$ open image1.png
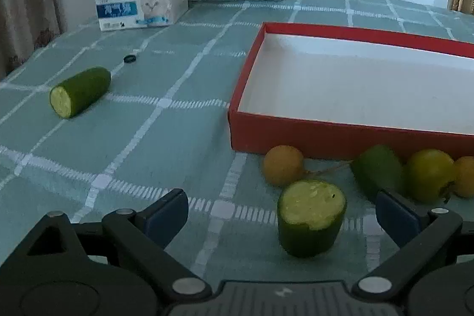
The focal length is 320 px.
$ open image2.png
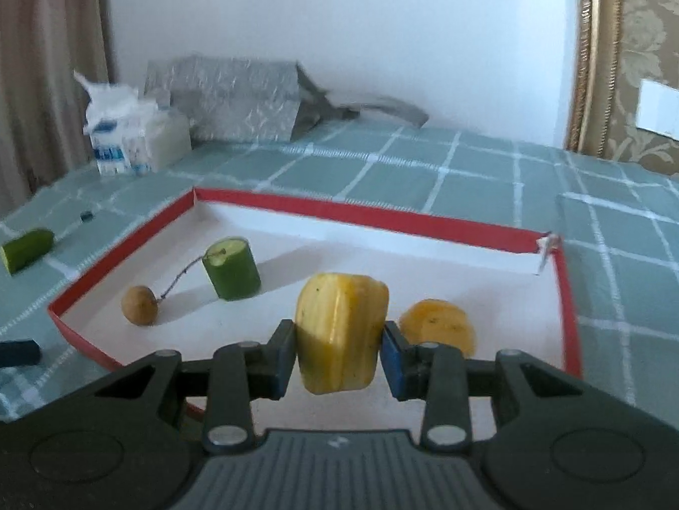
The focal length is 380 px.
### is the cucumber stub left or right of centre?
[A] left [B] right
[A] left

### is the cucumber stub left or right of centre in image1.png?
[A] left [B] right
[B] right

